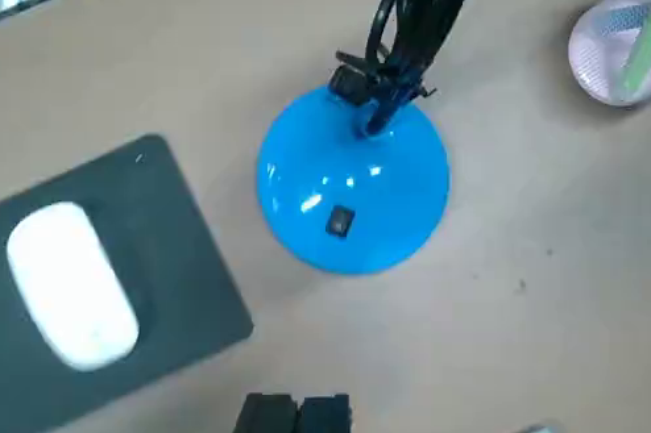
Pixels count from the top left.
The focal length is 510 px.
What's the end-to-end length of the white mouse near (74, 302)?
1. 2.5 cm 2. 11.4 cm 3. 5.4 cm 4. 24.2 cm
2
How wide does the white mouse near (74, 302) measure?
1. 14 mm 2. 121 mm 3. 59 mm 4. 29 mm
3
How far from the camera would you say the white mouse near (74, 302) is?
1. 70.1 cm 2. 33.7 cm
2
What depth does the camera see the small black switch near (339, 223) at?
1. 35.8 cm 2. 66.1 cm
1
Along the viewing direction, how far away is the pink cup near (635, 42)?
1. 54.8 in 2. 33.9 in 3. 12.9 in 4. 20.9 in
3
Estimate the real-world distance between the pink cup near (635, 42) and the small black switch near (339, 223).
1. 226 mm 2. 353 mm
1
